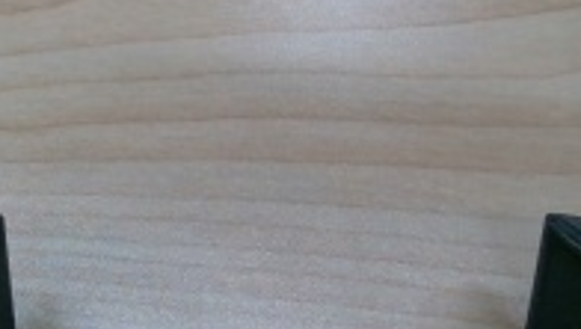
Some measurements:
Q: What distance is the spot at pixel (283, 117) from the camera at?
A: Estimated at 12.6 cm.
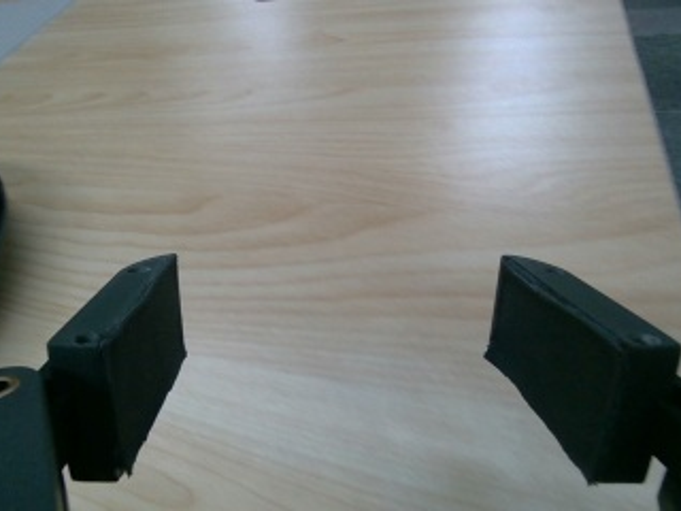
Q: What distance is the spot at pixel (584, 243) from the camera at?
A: Estimated at 18.7 cm.
